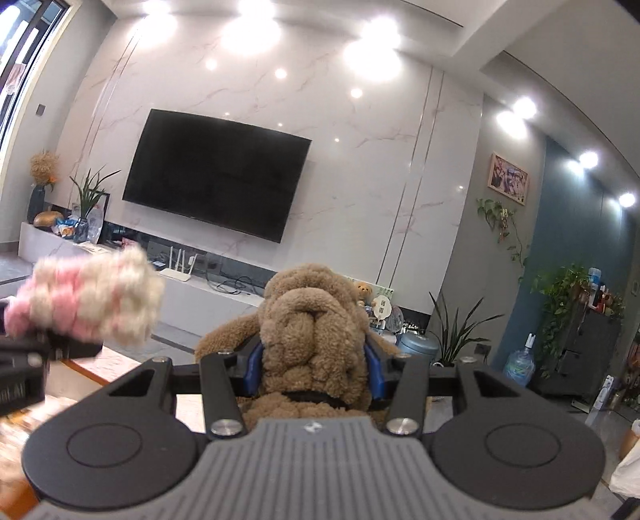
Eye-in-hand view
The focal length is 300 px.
Please tell me the depth of the spot at x=567, y=193 as seen from the camera.
A: 6.7 ft
B: 3.2 ft
C: 13.7 ft
D: 1.6 ft
=> A
I'd like the distance from the camera to the spot at x=216, y=436.
=> 0.2 ft
Estimate the real-world distance between the spot at x=216, y=436 and the spot at x=222, y=253.
A: 6.6 ft
B: 10.2 ft
=> A
I need to know which of the spot at x=165, y=81 and the spot at x=513, y=264 is farther from the camera.
A: the spot at x=513, y=264
B: the spot at x=165, y=81
=> A
Give me the range from the camera to the spot at x=423, y=192.
A: 6.5 ft
B: 3.2 ft
=> A
